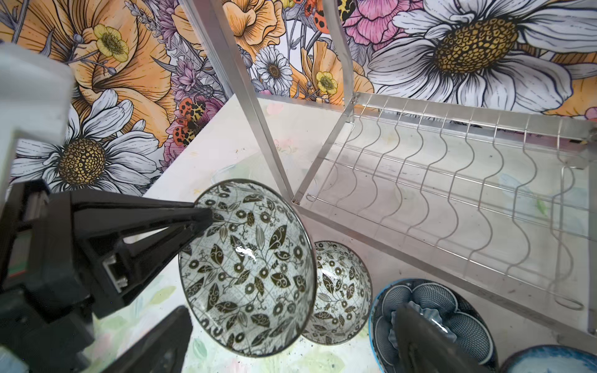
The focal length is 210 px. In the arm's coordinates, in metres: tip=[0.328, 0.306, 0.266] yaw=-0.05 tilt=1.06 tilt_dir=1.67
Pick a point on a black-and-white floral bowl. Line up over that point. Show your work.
Black-and-white floral bowl: at (247, 267)
Going straight down, the gripper lands at: (309, 324)
Error right in the picture ≈ -0.063 m
Error up in the picture ≈ 0.047 m
Picture right, in the arm's axes = (cos(yaw), sin(yaw)) = (cos(-0.05), sin(-0.05)) = (0.999, -0.050)
Picture up, in the arm's axes = (-sin(yaw), cos(yaw)) = (0.050, 0.999)
Move = error right · picture right + error up · picture up = -0.063 · (0.999, -0.050) + 0.047 · (0.050, 0.999) = (-0.061, 0.050) m
New position = tip + move = (0.328, 0.306) + (-0.061, 0.050) = (0.267, 0.356) m
Distance to move = √((-0.061)² + 0.050²) = 0.079 m
Lined up to begin with (within 0.02 m)? 0.079 ≥ 0.02, so no
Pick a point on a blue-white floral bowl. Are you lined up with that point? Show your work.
Blue-white floral bowl: at (434, 301)
Going straight down, the gripper lands at: (309, 324)
Error right in the picture ≈ 0.128 m
Error up in the picture ≈ 0.029 m
Picture right, in the arm's axes = (cos(yaw), sin(yaw)) = (cos(-0.05), sin(-0.05)) = (0.999, -0.050)
Picture up, in the arm's axes = (-sin(yaw), cos(yaw)) = (0.050, 0.999)
Move = error right · picture right + error up · picture up = 0.128 · (0.999, -0.050) + 0.029 · (0.050, 0.999) = (0.129, 0.023) m
New position = tip + move = (0.328, 0.306) + (0.129, 0.023) = (0.457, 0.329) m
Distance to move = √(0.129² + 0.023²) = 0.131 m
Lined up (within 0.02 m)? 0.131 ≥ 0.02, so no
